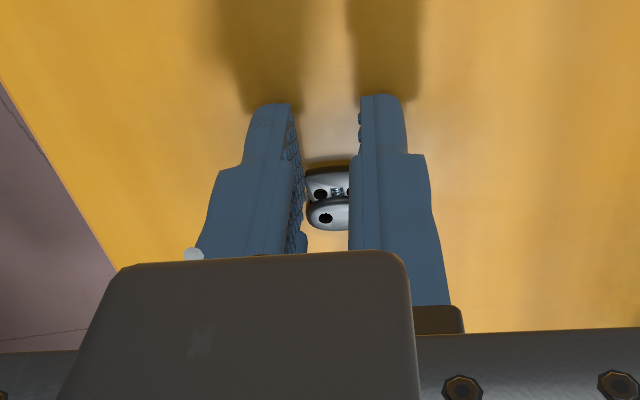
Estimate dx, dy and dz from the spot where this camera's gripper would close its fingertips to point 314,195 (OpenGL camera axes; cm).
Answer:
(-0.5, -1.5, -0.9)

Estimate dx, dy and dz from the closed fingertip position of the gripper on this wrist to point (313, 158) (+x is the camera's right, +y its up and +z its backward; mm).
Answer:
(-5, -4, -5)

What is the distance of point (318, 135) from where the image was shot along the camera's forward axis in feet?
0.515

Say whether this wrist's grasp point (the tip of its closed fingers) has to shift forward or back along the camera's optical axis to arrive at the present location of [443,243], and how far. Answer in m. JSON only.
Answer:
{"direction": "forward", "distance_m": 0.027}

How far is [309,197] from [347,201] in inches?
0.45

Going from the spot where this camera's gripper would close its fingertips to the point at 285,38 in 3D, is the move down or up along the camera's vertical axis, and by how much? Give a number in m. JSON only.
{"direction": "up", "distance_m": 0.023}

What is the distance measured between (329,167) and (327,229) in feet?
0.069

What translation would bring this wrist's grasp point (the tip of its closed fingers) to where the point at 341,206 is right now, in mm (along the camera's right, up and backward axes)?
(3, -18, -8)

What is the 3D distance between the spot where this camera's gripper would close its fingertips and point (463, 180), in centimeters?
4.2

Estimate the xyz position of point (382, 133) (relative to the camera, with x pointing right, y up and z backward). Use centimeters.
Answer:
(1.5, 1.6, -13.1)

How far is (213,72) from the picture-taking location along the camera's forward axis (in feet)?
0.475

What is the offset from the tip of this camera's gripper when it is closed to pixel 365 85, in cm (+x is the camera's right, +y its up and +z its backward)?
(0.9, 1.4, 1.2)

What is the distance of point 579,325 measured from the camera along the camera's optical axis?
0.212 meters

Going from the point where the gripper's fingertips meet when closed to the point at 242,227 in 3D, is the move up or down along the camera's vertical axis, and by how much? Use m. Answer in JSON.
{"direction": "down", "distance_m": 0.022}

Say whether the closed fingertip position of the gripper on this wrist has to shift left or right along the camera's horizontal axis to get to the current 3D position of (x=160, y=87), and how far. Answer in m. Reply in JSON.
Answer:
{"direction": "left", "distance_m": 0.045}

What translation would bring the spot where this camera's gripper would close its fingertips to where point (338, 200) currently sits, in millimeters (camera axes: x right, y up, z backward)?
(2, -16, -7)

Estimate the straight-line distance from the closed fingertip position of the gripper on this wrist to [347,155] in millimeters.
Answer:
7

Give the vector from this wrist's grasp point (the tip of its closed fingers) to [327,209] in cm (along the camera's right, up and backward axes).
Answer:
(-0.1, -1.9, -0.9)

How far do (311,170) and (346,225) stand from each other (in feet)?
0.069

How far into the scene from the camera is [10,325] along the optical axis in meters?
1.151
